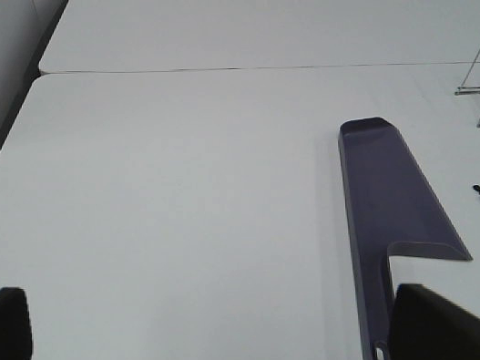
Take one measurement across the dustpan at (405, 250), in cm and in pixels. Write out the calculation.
Physical size ≈ 11.2 cm
Edges: (352, 257), (464, 244)
Apparent size = √((464 − 352)² + (257 − 244)²) = 113 px
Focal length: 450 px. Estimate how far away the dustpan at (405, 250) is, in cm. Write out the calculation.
Distance from the camera = focal length × physical size / apparent size = 450 × 11.2 / 113 = 44.6 cm
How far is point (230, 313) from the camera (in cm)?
40.2
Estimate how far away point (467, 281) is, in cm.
42.1
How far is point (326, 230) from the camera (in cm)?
46.1
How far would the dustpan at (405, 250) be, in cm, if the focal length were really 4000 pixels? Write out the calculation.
Distance from the camera = focal length × physical size / apparent size = 4000 × 11.2 / 113 = 396.5 cm
